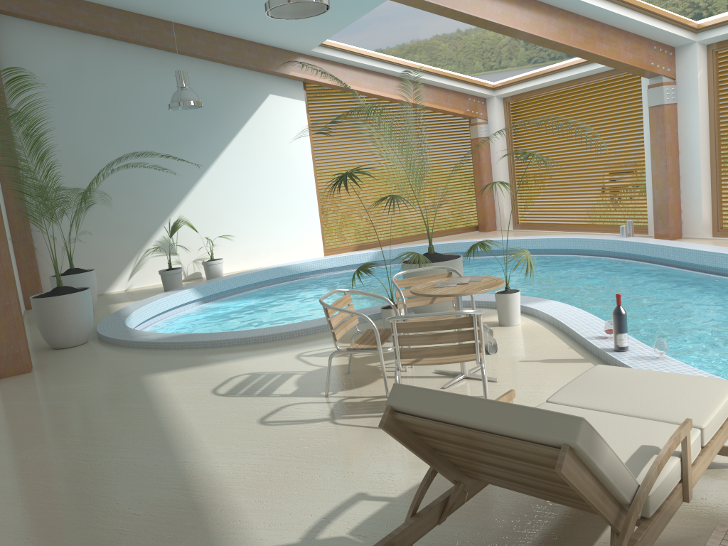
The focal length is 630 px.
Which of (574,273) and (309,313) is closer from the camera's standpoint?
(309,313)

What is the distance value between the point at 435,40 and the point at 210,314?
13121mm

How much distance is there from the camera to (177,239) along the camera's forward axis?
1213 centimetres

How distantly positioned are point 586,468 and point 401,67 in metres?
12.3

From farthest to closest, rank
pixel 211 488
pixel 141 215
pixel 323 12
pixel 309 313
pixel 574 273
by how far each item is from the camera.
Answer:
1. pixel 141 215
2. pixel 574 273
3. pixel 309 313
4. pixel 323 12
5. pixel 211 488

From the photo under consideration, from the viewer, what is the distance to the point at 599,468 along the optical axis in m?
1.80

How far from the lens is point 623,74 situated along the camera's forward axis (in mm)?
11266

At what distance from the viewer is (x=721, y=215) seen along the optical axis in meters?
10.1

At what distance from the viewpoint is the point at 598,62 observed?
967 cm

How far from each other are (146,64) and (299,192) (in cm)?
374

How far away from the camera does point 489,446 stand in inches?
77.3

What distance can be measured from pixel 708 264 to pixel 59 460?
8.16 metres

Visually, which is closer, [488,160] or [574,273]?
[574,273]

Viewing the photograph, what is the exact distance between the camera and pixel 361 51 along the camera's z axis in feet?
41.3

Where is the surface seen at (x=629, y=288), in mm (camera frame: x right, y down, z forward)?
(3511, 211, 8335)

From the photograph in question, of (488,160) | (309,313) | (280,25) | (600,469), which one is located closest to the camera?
(600,469)

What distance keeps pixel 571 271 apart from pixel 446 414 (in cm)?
864

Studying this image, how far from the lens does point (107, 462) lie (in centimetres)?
397

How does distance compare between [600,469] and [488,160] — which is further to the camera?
[488,160]

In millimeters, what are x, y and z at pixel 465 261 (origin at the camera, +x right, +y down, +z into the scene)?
(1982, -216, 12332)

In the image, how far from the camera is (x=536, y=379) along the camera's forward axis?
459 centimetres

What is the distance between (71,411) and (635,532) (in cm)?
443

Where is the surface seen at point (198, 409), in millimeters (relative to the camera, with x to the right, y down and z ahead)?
(-1249, 1034, 4763)
